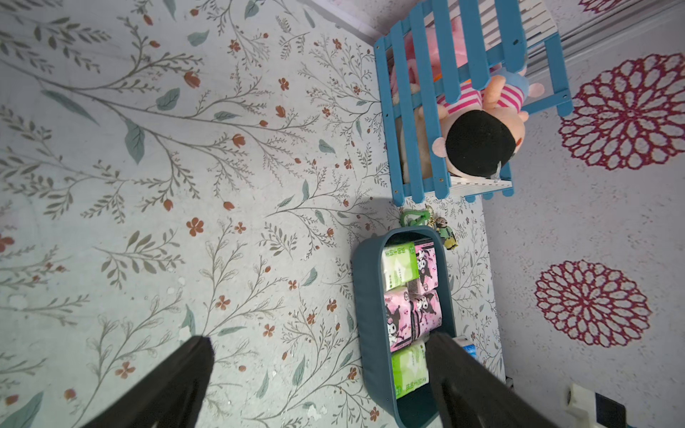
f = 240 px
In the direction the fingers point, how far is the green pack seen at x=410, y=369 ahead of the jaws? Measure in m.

0.137 m

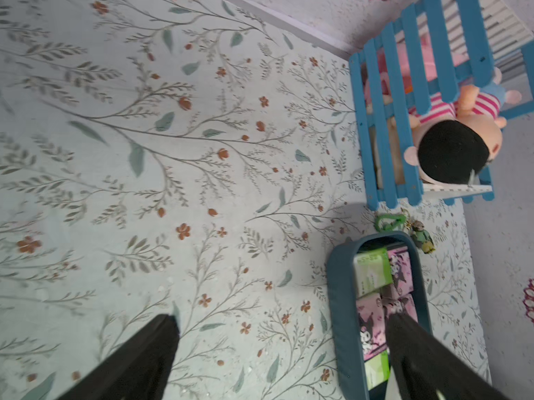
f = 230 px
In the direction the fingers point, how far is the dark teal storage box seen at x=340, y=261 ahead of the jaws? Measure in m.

0.200 m

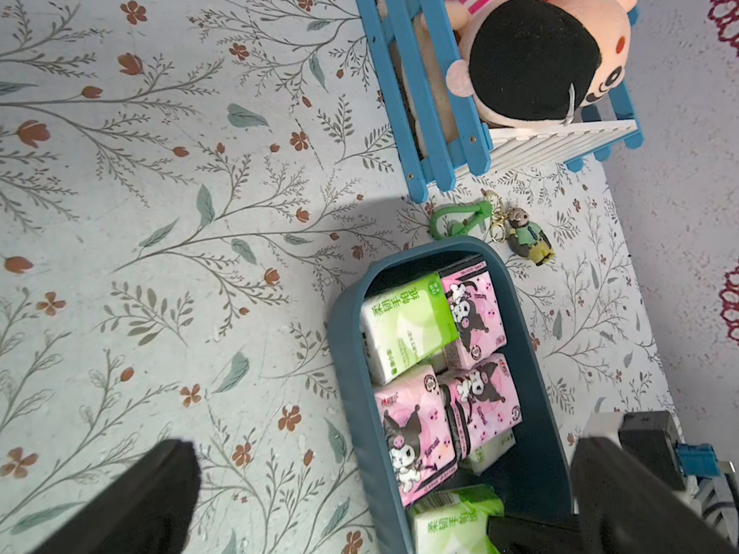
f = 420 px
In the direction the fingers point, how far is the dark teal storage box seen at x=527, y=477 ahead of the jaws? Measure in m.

0.178 m

